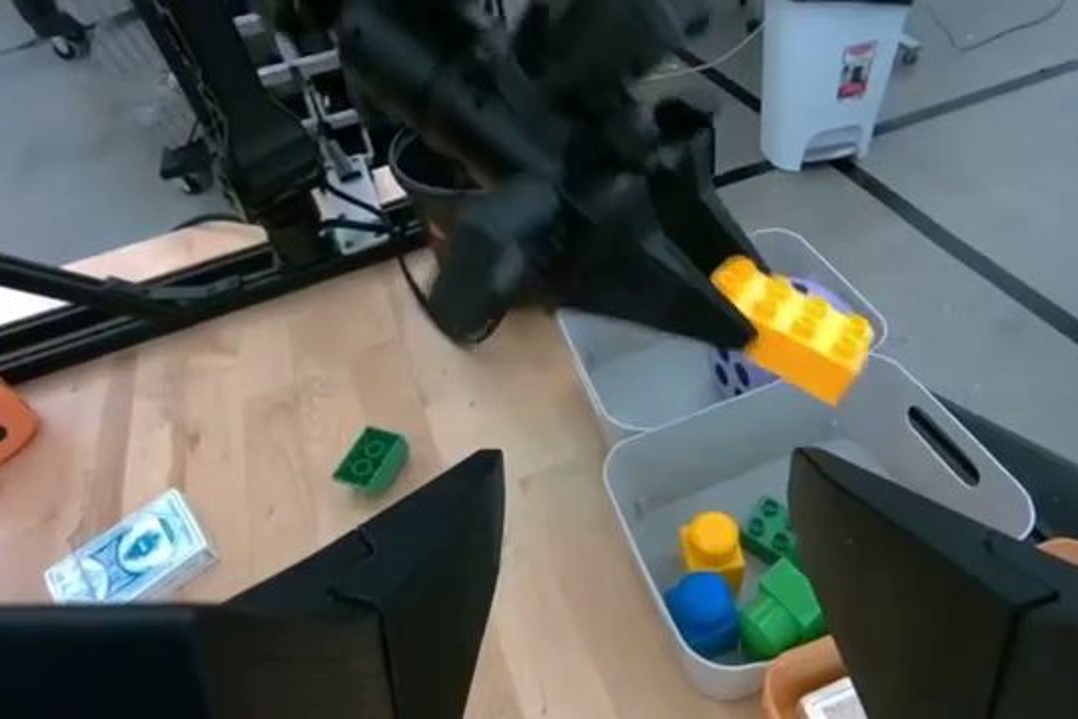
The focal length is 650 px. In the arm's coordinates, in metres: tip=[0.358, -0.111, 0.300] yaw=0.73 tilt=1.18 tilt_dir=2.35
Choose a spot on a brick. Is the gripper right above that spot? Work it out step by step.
Brick: at (799, 330)
Where the gripper would land: below the picture
Error right in the picture: about 0.061 m
Error up in the picture: about 0.117 m
Picture right, in the arm's axes = (cos(yaw), sin(yaw)) = (cos(0.73), sin(0.73)) = (0.745, 0.667)
Picture up, in the arm's axes = (-sin(yaw), cos(yaw)) = (-0.667, 0.745)
Move = error right * picture right + error up * picture up = 0.061 * (0.745, 0.667) + 0.117 * (-0.667, 0.745) = (-0.033, 0.128) m
Goal = tip + move = (0.358, -0.111) + (-0.033, 0.128) = (0.325, 0.017) m
Distance to move = sqrt((-0.033)^2 + 0.128^2) = 0.132 m
Lined up (within 0.02 m)? 0.132 >= 0.02, so no
